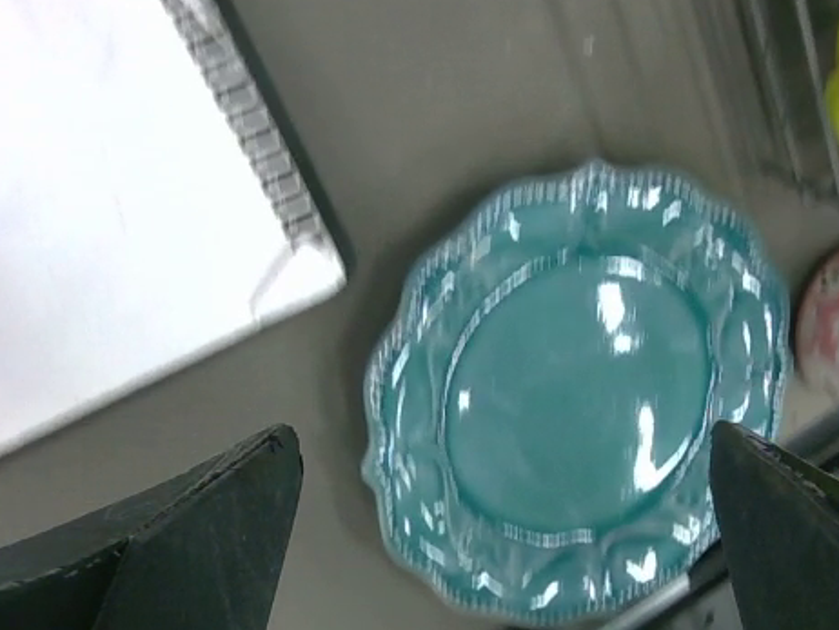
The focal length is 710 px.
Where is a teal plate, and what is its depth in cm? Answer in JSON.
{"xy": [567, 349], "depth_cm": 30.7}
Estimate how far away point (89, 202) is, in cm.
22.4
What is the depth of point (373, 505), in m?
0.302
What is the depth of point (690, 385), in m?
0.336
